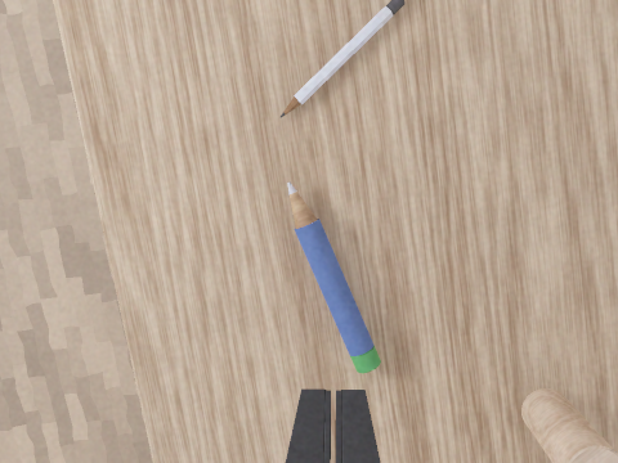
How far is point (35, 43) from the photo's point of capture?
967 millimetres

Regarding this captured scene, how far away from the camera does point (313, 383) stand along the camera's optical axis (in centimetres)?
37.4

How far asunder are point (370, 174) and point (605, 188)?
15.2cm

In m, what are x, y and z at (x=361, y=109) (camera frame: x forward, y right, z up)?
(0.344, 0.034, 0.078)

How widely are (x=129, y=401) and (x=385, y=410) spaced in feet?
2.697

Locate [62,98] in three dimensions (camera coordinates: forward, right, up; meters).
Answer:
(0.979, -0.441, 0.239)

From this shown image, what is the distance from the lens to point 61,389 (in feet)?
3.488

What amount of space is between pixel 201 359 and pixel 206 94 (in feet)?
0.586

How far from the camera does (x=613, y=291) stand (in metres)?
0.353

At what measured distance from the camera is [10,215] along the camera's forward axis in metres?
1.016

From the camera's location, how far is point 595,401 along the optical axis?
1.198 ft

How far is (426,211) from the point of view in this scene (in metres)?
0.352

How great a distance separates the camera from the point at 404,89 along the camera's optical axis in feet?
1.119

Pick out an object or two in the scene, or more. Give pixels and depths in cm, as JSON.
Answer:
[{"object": "cylinder", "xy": [564, 430], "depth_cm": 31.5}, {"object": "pencil", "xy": [344, 54], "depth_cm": 33.3}, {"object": "marker", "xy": [334, 286], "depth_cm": 34.4}]

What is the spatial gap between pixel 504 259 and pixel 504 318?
41 mm
